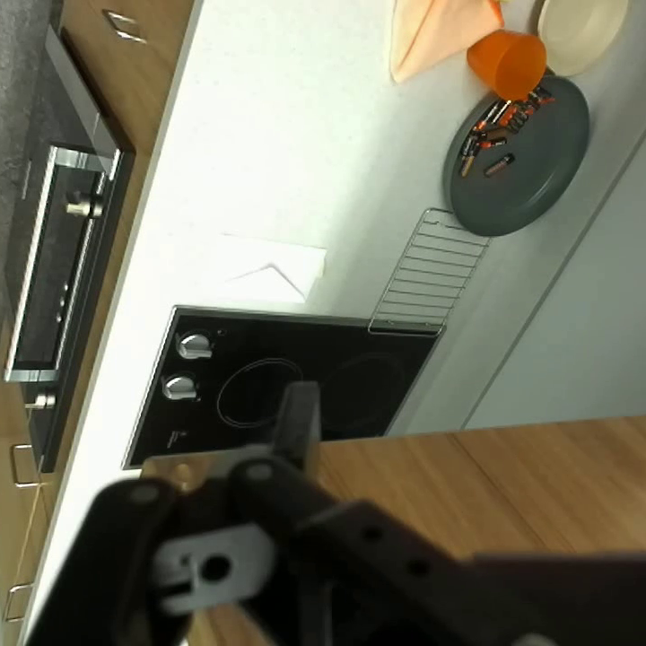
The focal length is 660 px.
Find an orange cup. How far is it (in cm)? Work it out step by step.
Pixel: (508, 65)
Edge pixels: (489, 35), (536, 87)
Apparent size = √((536 − 489)² + (87 − 35)²) = 70 px
True size ≈ 8.2 cm
Depth = focal length × true size ÷ apparent size = 660 × 8.2 ÷ 70 = 77.3 cm
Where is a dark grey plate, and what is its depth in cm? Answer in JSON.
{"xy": [550, 183], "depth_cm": 96.4}
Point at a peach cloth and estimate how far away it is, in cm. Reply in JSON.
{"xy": [438, 30], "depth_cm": 72.7}
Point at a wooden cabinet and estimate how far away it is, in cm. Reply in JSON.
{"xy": [532, 480], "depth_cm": 37.2}
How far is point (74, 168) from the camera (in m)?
0.822
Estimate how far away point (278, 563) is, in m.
0.114
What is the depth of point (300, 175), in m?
0.767
